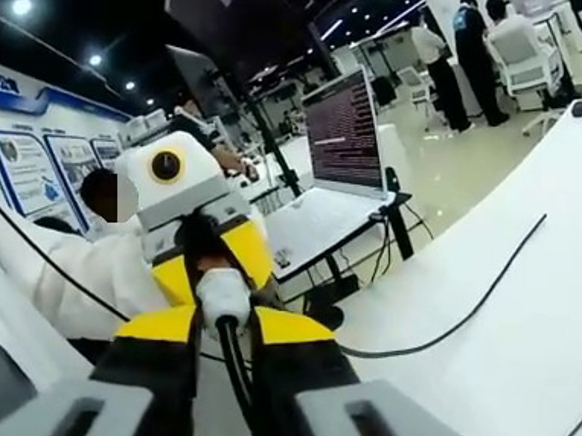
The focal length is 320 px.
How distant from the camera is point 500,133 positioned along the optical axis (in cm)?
270.3

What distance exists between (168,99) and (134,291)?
180.83 inches

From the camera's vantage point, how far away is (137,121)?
4.031 m

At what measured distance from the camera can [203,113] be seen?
1.222 metres

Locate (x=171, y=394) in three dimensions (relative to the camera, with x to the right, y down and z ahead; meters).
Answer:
(-0.026, 0.043, 0.065)

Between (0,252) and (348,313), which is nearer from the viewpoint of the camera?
(0,252)

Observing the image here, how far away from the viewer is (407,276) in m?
0.594

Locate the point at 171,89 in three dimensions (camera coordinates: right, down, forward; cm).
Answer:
(-170.0, -184.8, 413.0)

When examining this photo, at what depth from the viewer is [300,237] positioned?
641 millimetres

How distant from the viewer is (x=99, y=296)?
302 millimetres

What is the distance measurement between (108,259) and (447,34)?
6.328 metres

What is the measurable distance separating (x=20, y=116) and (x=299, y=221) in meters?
2.421

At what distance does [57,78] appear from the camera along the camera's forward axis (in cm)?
250.8

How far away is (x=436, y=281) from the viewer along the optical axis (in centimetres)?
53.7

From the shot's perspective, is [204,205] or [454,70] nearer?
[204,205]

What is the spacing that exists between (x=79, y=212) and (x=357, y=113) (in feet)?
7.758

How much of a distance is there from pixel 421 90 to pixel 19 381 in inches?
186.81

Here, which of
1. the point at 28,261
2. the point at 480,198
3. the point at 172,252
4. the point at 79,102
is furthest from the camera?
the point at 79,102

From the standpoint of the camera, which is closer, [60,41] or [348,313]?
[348,313]

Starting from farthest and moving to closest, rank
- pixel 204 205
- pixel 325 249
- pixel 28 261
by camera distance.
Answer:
pixel 325 249 → pixel 28 261 → pixel 204 205

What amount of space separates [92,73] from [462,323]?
409.3cm

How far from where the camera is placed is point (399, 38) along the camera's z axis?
16.094 ft

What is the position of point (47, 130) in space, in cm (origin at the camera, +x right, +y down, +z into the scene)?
(-204.8, -69.0, 208.2)
